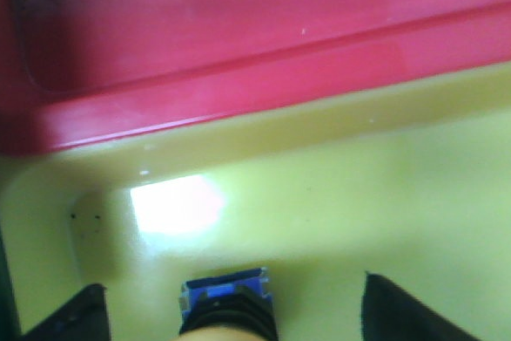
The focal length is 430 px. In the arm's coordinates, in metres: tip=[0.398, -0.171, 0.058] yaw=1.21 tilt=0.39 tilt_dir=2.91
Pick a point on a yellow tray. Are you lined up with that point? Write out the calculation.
Yellow tray: at (387, 180)
Where the gripper would land: (242, 313)
Offset right in the image: about 0.053 m
Offset up in the image: about 0.038 m
Image right, in the arm's axes = (cos(yaw), sin(yaw)) = (cos(1.21), sin(1.21)) = (0.353, 0.936)
Image up, in the arm's axes = (-sin(yaw), cos(yaw)) = (-0.936, 0.353)
Move = offset right * image right + offset up * image up = 0.053 * (0.353, 0.936) + 0.038 * (-0.936, 0.353) = (-0.017, 0.063) m
Target = tip + move = (0.398, -0.171) + (-0.017, 0.063) = (0.381, -0.108) m
Length of the move = sqrt((-0.017)^2 + 0.063^2) = 0.065 m
Lined up (within 0.02 m)? 0.065 >= 0.02, so no
